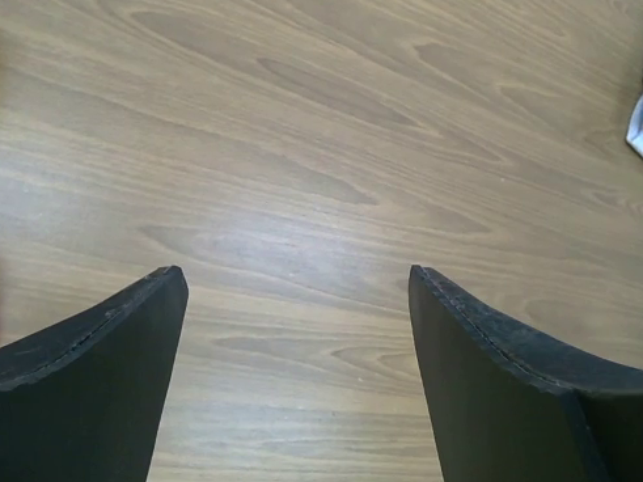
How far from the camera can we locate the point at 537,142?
21.02 inches

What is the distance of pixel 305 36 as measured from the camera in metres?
0.412

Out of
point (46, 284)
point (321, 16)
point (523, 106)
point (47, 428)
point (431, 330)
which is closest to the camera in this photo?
point (47, 428)

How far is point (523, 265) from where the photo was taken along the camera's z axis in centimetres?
51.7

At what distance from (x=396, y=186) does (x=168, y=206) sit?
19.7cm

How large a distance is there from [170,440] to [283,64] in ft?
0.954

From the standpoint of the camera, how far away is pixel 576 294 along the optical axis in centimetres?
55.3

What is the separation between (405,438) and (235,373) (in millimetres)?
167

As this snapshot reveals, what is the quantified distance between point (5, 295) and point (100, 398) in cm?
26.4

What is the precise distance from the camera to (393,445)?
43.8cm

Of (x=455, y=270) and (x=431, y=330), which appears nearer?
(x=431, y=330)

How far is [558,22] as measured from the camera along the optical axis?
55.7 centimetres

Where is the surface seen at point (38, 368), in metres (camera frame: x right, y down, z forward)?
(-0.044, 0.020, 0.079)

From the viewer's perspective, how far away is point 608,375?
0.071 metres

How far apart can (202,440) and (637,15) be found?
690 mm

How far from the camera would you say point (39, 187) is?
0.322m

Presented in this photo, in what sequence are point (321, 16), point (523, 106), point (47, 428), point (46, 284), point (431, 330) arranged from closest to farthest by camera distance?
point (47, 428) < point (431, 330) < point (46, 284) < point (321, 16) < point (523, 106)

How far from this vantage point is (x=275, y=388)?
391 mm

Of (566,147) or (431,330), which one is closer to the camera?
(431,330)

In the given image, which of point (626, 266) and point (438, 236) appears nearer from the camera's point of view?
point (438, 236)

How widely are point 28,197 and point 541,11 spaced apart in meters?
0.529

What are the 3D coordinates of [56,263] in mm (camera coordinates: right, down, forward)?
(-169, 15, 325)

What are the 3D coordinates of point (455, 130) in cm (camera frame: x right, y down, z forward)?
(12.7, -10.5, 48.2)
